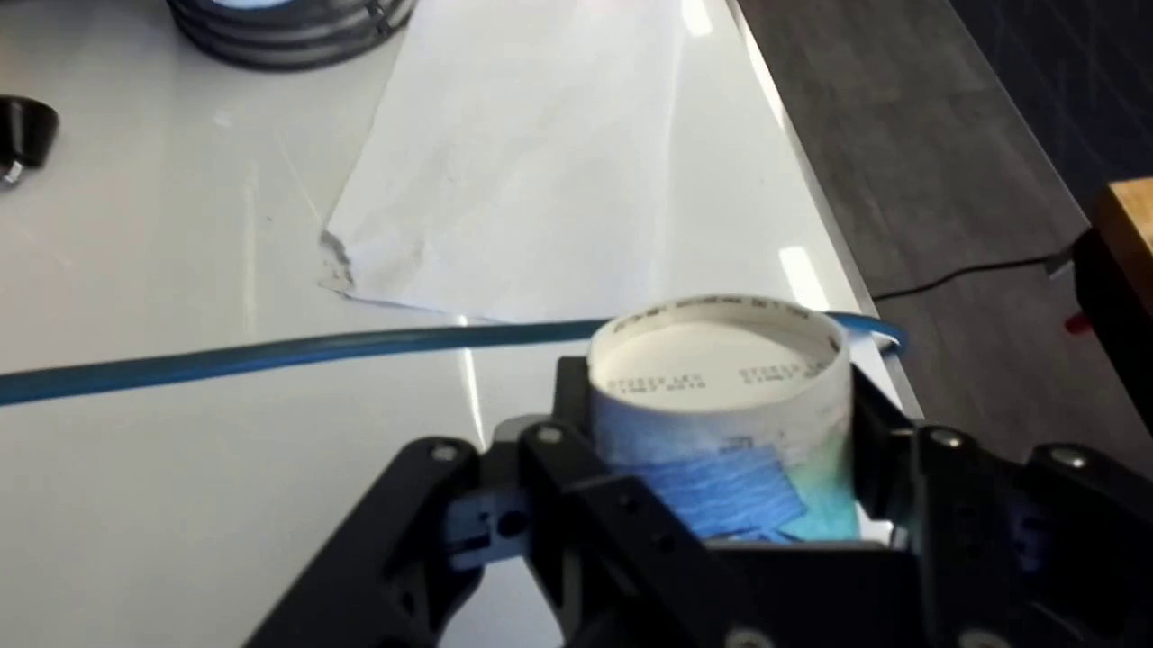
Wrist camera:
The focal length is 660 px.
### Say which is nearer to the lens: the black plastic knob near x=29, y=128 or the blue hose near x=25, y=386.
blue hose

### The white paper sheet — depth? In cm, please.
39.4

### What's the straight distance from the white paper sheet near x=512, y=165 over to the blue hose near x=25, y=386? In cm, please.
26.8

